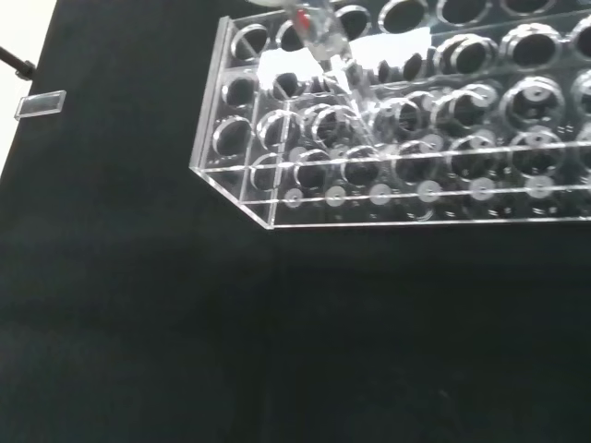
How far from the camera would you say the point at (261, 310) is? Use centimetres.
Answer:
28.6 cm
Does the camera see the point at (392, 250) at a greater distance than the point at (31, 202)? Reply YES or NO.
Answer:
NO
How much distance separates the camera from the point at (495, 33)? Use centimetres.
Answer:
22.5 cm
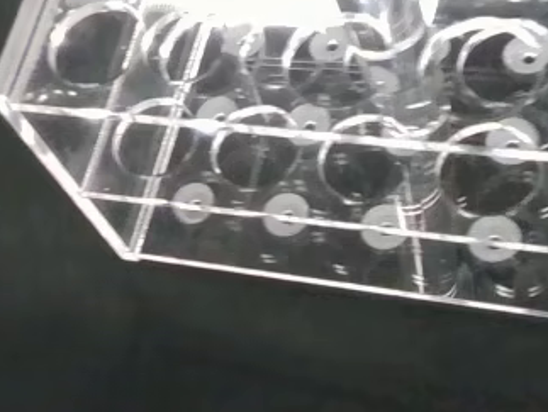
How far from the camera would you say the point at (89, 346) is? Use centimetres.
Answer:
24.7 cm
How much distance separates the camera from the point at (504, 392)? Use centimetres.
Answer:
22.1 cm
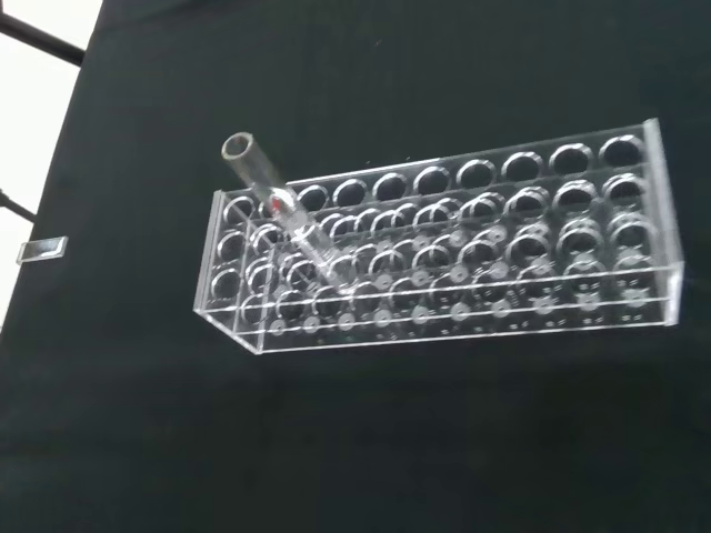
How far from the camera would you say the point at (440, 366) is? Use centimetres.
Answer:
39.0 cm
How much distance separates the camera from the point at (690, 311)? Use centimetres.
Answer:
35.6 cm
